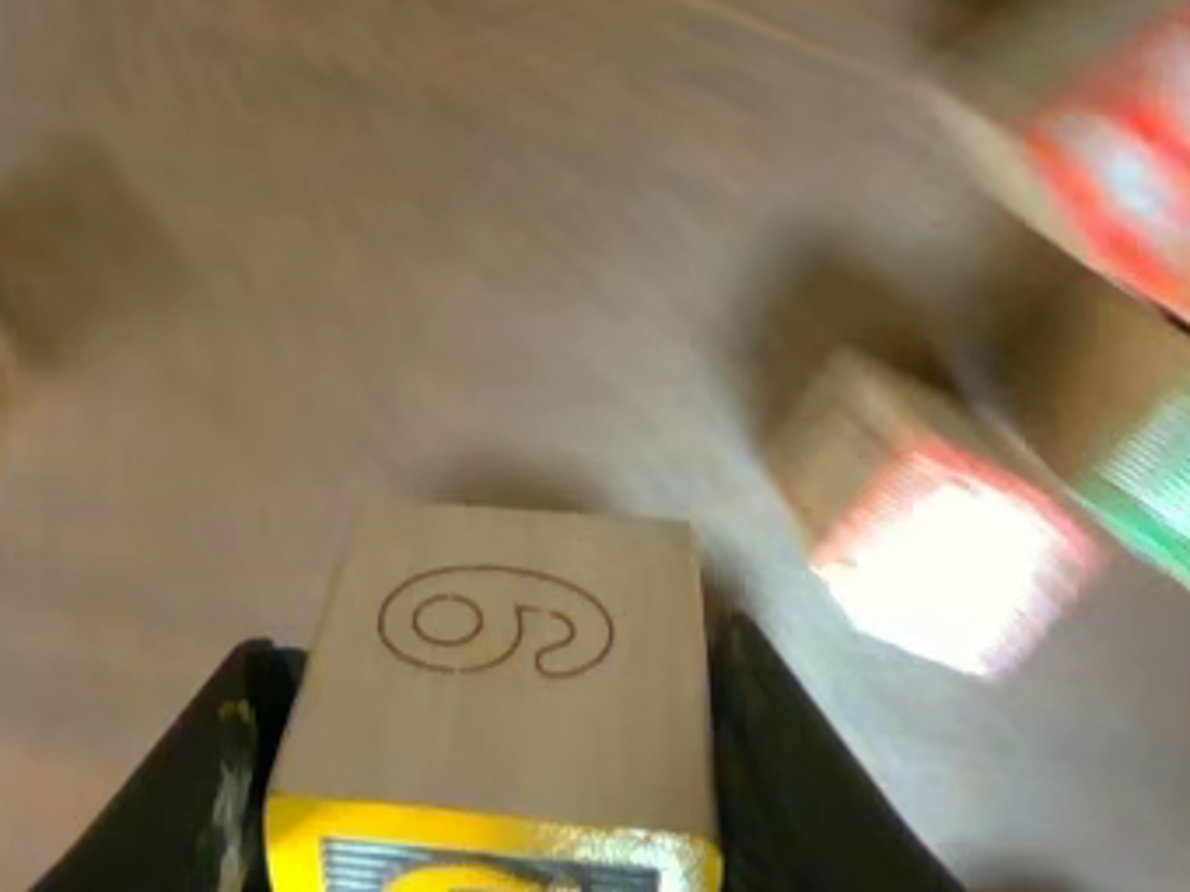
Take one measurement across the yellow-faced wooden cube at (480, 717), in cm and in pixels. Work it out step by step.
Physical span ≈ 2.9 cm
Edge pixels: (292, 717), (708, 717)
Span in the image = 708 - 292 = 416 px
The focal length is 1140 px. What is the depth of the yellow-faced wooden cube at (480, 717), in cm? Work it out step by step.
Distance = focal length * physical span / span in the image = 1140 * 2.9 / 416 = 7.9 cm
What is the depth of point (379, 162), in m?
0.174
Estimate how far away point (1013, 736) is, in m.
0.233
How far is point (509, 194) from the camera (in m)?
0.177
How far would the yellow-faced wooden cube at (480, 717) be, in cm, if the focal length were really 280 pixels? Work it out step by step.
Distance = focal length * physical span / span in the image = 280 * 2.9 / 416 = 2.0 cm
